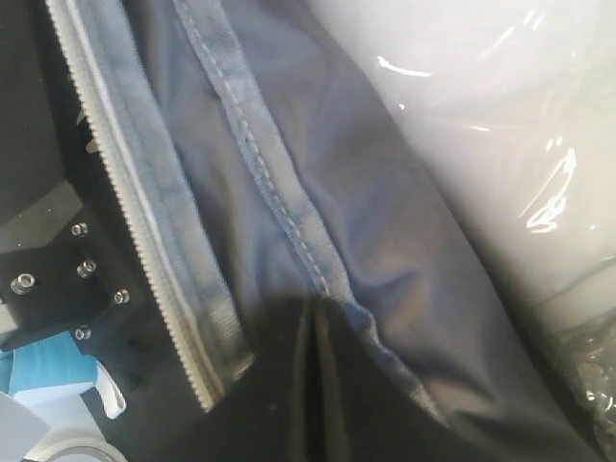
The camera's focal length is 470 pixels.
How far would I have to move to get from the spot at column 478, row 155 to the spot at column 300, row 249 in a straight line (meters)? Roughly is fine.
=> 0.10 meters or so.
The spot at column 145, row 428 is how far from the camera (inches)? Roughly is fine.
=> About 18 inches from the camera.
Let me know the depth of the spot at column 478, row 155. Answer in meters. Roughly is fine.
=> 0.18 meters or so.
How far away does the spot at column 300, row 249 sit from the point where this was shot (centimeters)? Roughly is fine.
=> 12 centimeters.
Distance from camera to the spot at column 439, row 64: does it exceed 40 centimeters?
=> No
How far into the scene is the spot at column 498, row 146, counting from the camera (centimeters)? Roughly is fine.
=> It's 18 centimeters away.
